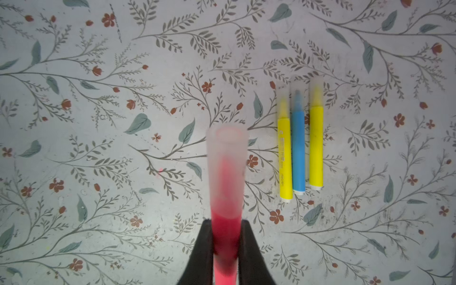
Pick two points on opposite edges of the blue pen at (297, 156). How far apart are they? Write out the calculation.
Real size ≈ 12.0 cm
Edge pixels: (297, 90), (298, 192)
Size in the image = √((298 - 297)² + (192 - 90)²) = 102 px
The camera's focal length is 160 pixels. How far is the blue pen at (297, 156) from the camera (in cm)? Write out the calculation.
Distance from the camera = focal length · real size / size in the image = 160 · 12.0 / 102 = 18.8 cm
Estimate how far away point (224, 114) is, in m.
0.20
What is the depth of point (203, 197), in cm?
20.5
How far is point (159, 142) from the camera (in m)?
0.20
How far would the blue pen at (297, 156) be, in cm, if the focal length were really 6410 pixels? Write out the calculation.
Distance from the camera = focal length · real size / size in the image = 6410 · 12.0 / 102 = 754.1 cm
